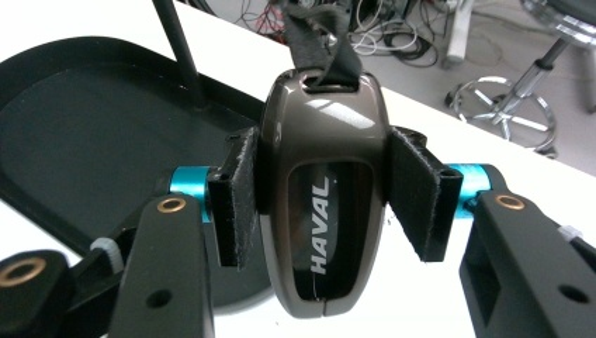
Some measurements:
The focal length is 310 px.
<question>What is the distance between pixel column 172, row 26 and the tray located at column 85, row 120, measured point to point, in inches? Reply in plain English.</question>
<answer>The tray located at column 85, row 120 lies at a distance from pixel column 172, row 26 of about 5.0in.</answer>
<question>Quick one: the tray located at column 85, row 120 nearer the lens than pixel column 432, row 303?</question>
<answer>nope</answer>
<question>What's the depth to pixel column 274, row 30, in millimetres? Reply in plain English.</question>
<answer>From where the picture was taken, pixel column 274, row 30 is about 1467mm away.</answer>
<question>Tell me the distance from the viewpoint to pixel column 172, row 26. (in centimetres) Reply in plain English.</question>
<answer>From the lens, pixel column 172, row 26 is about 19.7cm away.</answer>
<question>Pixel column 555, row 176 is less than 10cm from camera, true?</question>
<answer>nope</answer>
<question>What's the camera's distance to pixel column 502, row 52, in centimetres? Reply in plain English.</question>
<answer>The distance between the lens and pixel column 502, row 52 is 129.6cm.</answer>
